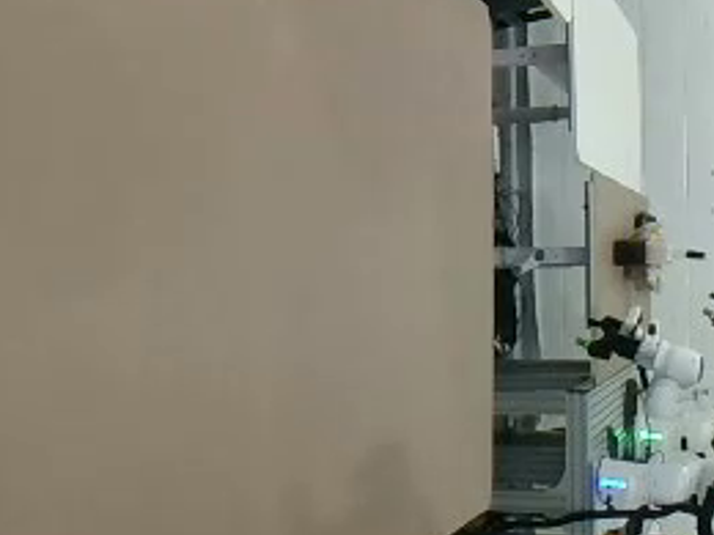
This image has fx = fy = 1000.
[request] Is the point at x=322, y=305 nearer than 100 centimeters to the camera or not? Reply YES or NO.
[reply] YES
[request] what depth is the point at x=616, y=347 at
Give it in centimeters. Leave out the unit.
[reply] 251.0
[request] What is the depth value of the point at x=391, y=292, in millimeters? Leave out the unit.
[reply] 864
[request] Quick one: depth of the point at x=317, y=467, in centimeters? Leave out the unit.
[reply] 72.4
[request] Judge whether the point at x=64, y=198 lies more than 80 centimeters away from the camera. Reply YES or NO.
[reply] NO
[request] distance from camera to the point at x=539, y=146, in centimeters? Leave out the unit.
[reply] 393.9
